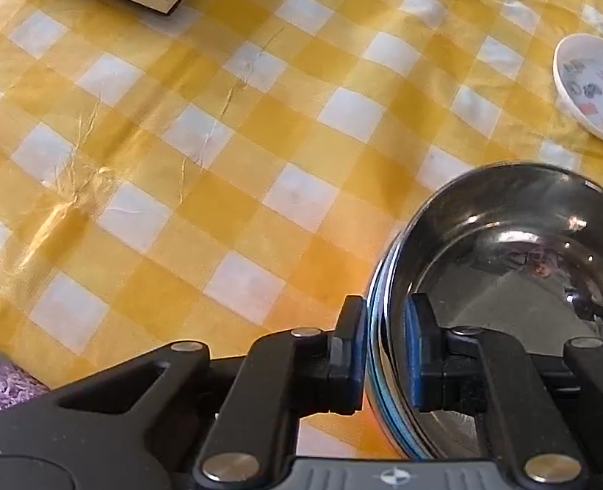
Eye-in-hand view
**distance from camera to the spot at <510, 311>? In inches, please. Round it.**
7

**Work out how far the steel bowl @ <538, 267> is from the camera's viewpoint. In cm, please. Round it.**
18

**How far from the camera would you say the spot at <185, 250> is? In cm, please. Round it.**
25

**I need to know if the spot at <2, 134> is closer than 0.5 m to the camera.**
yes

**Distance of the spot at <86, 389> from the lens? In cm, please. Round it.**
8

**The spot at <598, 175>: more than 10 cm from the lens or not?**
yes

